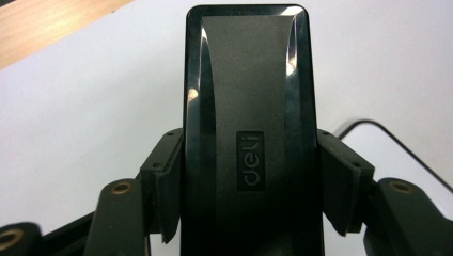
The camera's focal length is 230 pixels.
Give the true size of the small embossed label along its longest axis. Use cm.
Answer:
About 1.9 cm.
